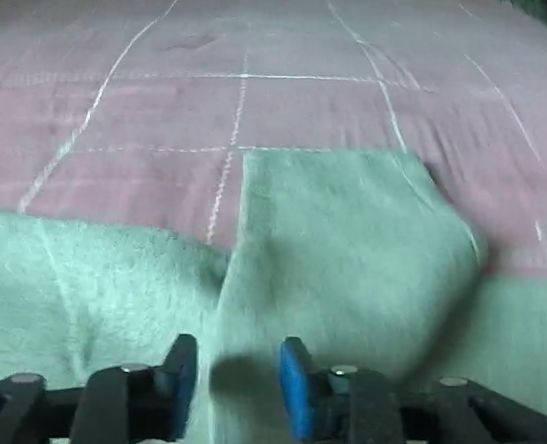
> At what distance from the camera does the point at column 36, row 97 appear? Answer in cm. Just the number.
50.8
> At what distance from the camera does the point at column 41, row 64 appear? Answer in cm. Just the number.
59.2
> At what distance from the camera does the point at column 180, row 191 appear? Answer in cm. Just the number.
37.3
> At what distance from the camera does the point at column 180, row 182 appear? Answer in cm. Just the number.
38.4
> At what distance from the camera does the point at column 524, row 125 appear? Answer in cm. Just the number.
50.2
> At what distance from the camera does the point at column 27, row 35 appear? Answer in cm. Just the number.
71.4
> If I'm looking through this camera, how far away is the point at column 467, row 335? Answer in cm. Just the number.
25.6
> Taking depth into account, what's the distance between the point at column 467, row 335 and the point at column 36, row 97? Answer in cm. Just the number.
49.4
